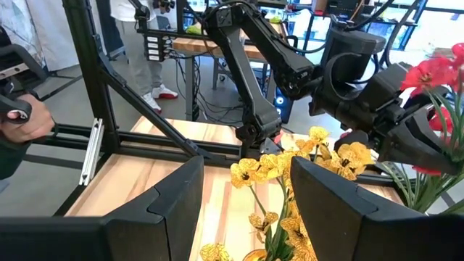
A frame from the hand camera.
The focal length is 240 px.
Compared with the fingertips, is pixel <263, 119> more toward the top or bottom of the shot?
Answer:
Top.
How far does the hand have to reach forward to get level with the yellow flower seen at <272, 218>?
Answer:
About 7.1 centimeters.
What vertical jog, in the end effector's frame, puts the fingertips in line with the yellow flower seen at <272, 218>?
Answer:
Down 9.2 centimeters.
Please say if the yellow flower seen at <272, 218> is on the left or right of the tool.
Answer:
right
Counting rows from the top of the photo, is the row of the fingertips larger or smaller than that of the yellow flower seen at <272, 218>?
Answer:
Smaller.
